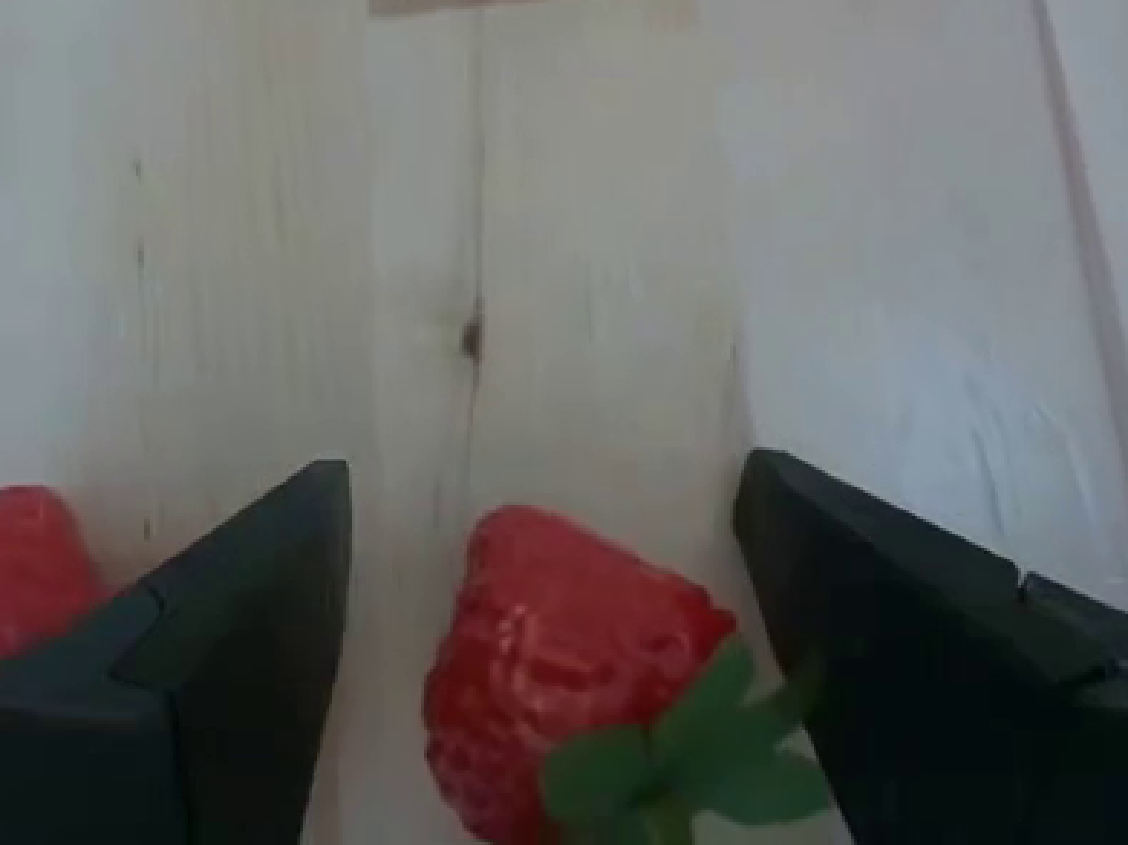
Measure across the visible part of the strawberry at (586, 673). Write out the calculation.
Actual size ~ 3.2 cm
Opposite edges: (427, 676), (750, 670)
Size in the image = sqrt((750 - 427)**2 + (676 - 670)**2) = 323 px
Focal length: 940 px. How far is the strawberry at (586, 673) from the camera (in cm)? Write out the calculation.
Distance = focal length * actual size / size in the image = 940 * 3.2 / 323 = 9.3 cm
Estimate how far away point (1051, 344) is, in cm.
11.0
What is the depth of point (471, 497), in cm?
11.6
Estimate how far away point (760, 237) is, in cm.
11.9
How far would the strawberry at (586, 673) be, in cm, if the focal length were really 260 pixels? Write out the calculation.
Distance = focal length * actual size / size in the image = 260 * 3.2 / 323 = 2.6 cm
